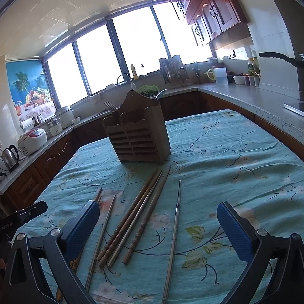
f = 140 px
(1) Between point (52, 121) and point (203, 249), how far is it? In centimeters, please.
Solution: 183.5
(2) Between the wooden chopsticks at (145, 201) and the single metal chopstick at (176, 217), how far is it? In centimeters, please.
Solution: 7.2
(3) Between point (66, 72) and point (179, 91), how far is it? In centimeters, please.
Solution: 188.4
(4) Between point (145, 239) and the holder at (138, 136), how far is it? In centimeters, please.
Solution: 22.6
